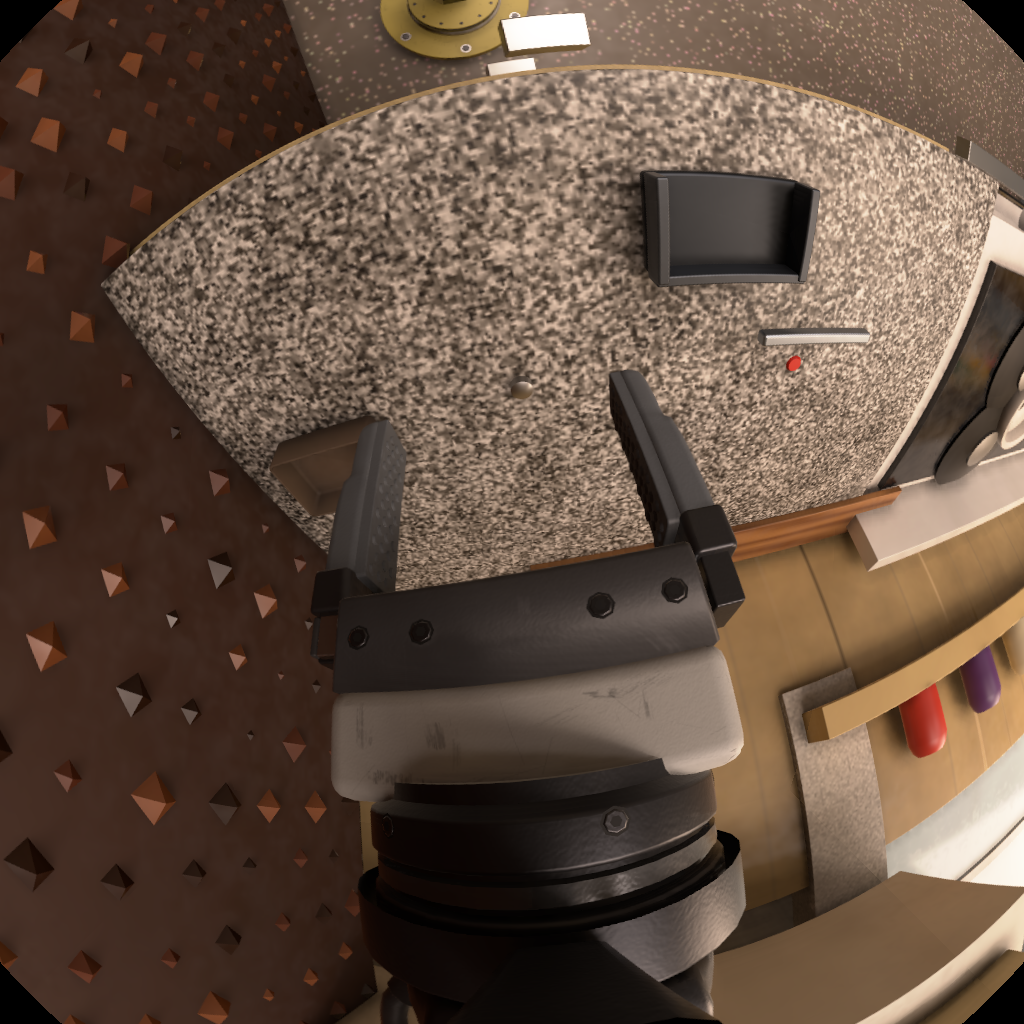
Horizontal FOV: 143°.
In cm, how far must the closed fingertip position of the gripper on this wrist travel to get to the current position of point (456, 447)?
33.9

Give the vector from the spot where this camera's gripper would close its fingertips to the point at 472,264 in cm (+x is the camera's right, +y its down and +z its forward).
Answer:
(-2.8, -16.7, 16.1)

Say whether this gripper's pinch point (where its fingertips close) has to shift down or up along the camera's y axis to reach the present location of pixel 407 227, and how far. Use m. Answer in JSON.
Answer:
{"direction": "up", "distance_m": 0.186}

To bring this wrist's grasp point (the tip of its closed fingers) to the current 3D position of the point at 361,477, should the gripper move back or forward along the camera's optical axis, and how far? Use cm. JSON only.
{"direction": "back", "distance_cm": 1.7}

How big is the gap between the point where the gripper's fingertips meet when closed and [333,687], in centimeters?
9.3

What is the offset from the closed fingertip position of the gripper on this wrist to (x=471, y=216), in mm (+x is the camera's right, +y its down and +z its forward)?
(-27, -192, 127)

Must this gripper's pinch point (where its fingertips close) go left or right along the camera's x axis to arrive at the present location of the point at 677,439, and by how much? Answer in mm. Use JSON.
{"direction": "right", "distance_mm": 45}

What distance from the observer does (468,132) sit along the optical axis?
198mm

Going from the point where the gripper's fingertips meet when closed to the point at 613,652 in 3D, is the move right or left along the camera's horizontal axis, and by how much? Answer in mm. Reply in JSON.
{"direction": "right", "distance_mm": 20}

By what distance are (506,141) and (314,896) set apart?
31.60 inches

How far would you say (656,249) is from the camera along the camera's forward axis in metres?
0.252

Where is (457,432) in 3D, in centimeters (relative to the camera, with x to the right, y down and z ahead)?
(-5.9, -8.6, 43.9)

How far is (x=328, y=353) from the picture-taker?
0.338 meters

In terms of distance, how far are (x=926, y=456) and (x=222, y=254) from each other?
1.157m

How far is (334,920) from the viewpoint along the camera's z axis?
1.056 ft

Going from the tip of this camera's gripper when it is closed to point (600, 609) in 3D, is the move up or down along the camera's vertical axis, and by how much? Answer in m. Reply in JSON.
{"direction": "down", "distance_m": 0.047}

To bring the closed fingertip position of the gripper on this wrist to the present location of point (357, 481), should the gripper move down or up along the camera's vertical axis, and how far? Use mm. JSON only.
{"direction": "down", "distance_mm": 23}

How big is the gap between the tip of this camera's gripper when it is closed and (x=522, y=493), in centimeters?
41.0

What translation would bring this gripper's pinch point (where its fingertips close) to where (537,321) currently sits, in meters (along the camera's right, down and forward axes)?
(0.026, -0.137, 0.210)

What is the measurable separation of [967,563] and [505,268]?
1.268m
